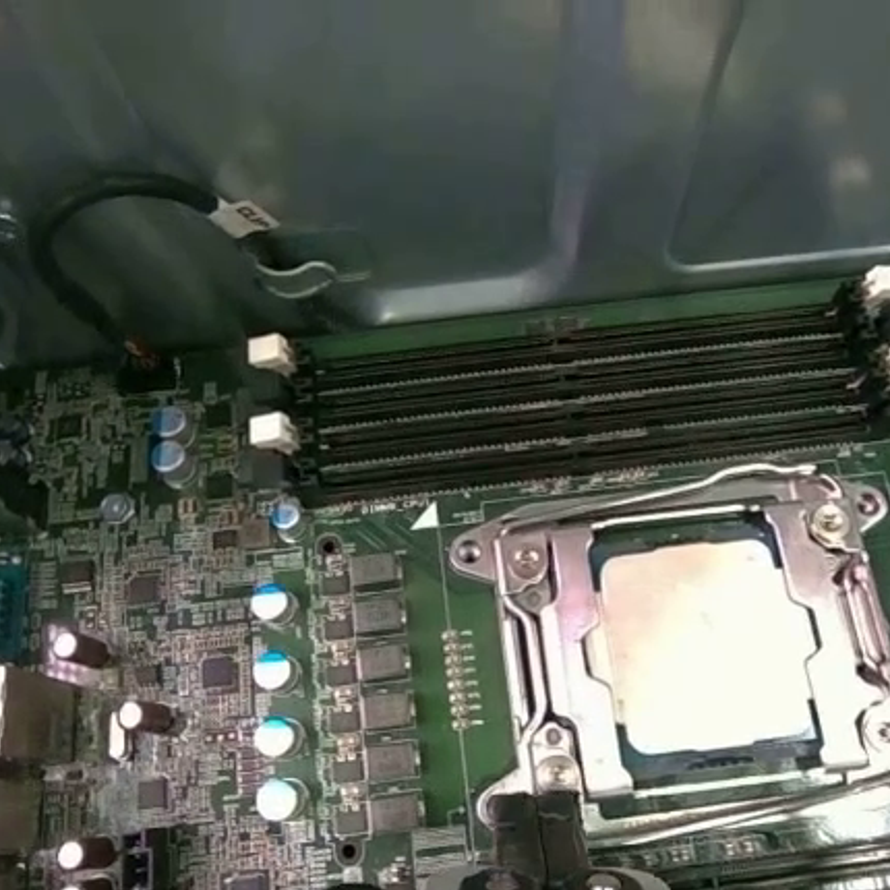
I'd like the distance from the camera to the cpu.
Answer: Maybe 0.176 metres.
need width of the cpu
Answer: Roughly 0.049 metres.
